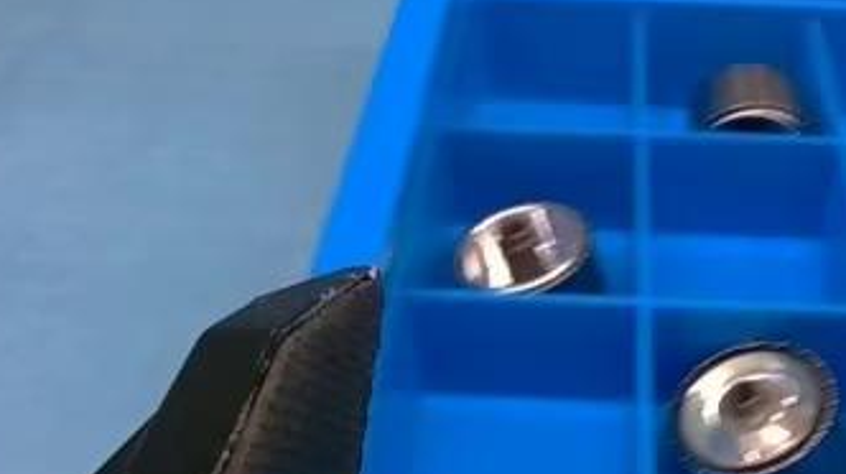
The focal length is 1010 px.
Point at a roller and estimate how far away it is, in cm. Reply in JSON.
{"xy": [755, 414], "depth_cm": 20.3}
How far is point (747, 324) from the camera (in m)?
0.21
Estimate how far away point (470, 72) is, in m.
0.28
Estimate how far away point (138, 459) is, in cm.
6.8
